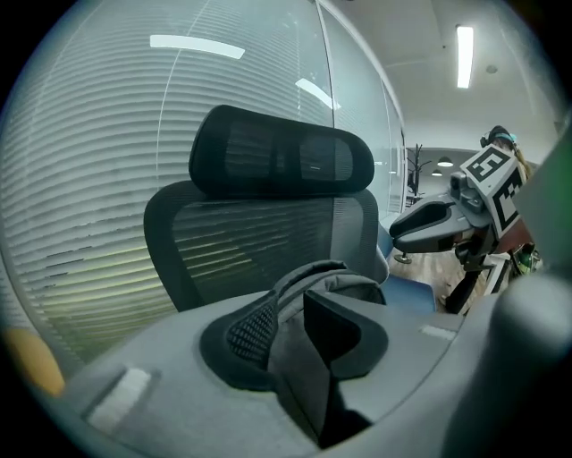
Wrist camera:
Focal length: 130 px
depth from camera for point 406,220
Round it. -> approx. 7in
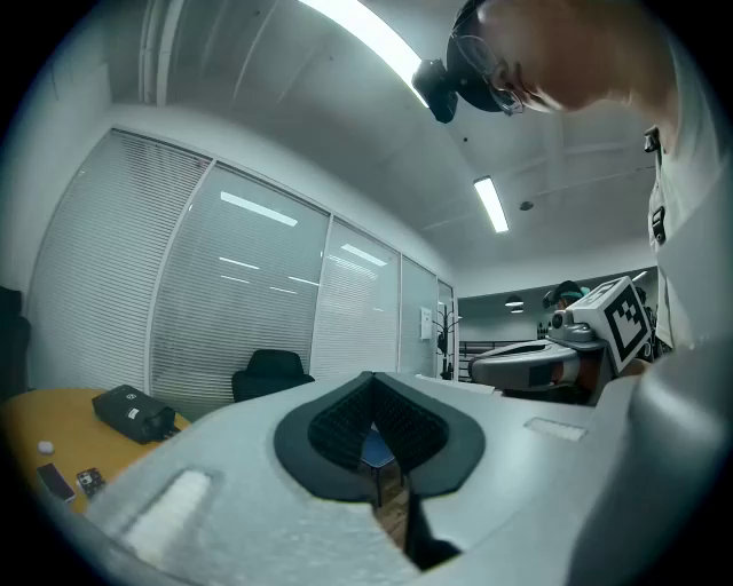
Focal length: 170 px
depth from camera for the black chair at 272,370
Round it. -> approx. 34in
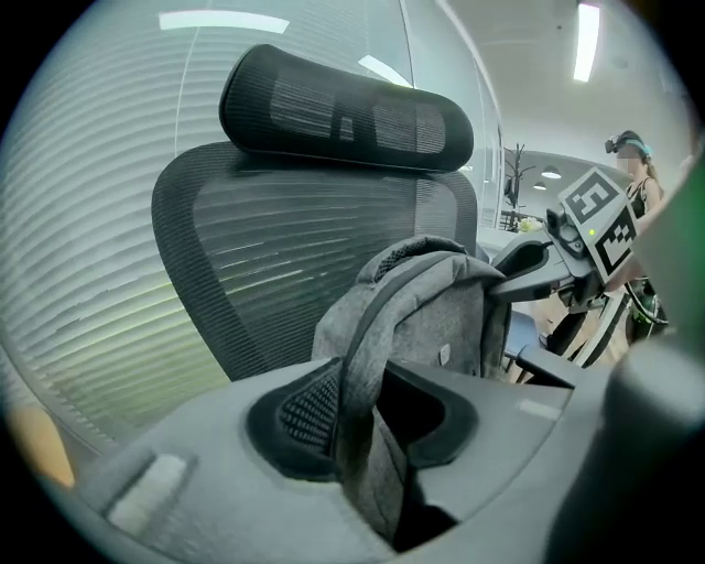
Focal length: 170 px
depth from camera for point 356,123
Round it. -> approx. 6in
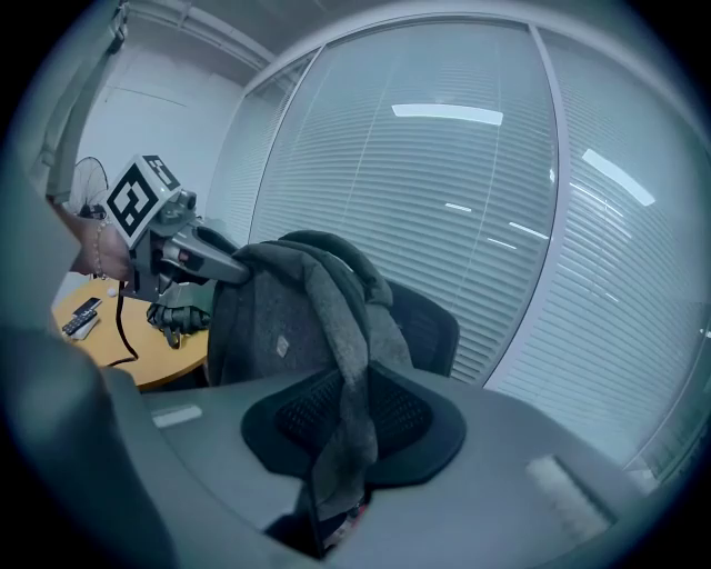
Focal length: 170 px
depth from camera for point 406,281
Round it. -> approx. 16in
